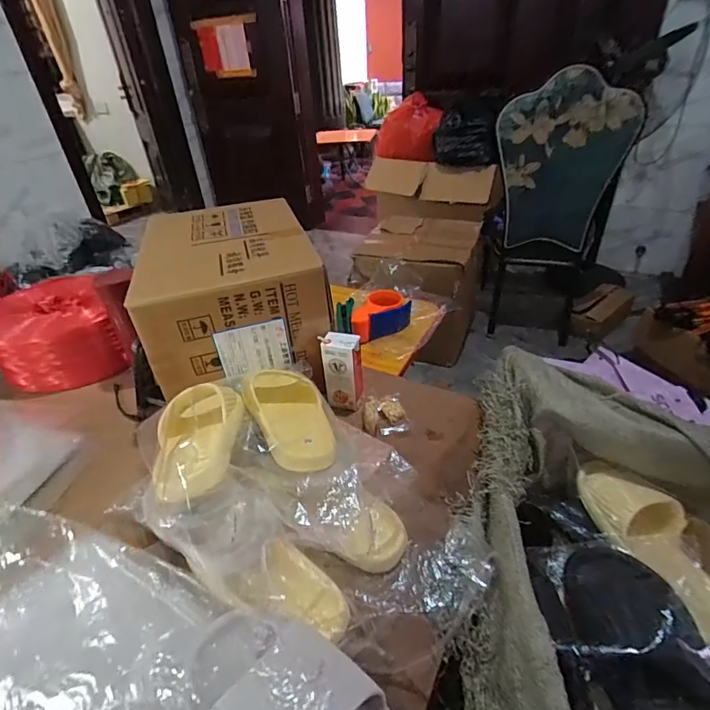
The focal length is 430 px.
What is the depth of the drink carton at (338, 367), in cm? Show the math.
Opposite edges: (338, 332), (349, 411)
Real span ≈ 13.2 cm
Span in the image = √((349 − 338)² + (411 − 332)²) = 80 px
Distance from the camera = focal length × real span / span in the image = 430 × 13.2 / 80 = 71.0 cm
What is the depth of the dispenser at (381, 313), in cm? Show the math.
Opposite edges: (351, 316), (410, 316)
Real span ≈ 12.9 cm
Span in the image = 410 − 351 = 59 px
Distance from the camera = focal length × real span / span in the image = 430 × 12.9 / 59 = 94.0 cm
